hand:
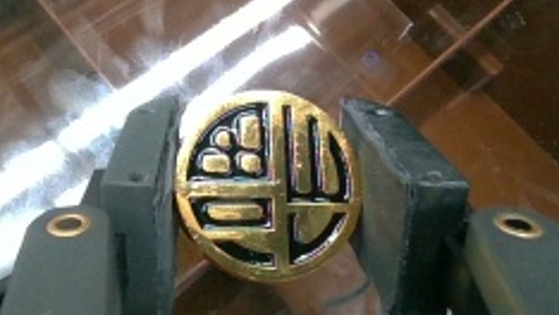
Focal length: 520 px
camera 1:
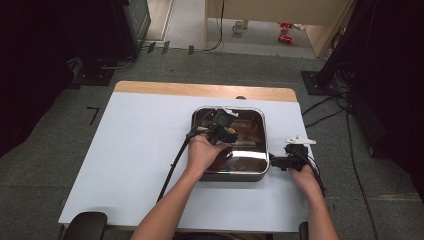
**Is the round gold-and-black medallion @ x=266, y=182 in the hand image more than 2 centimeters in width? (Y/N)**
Y

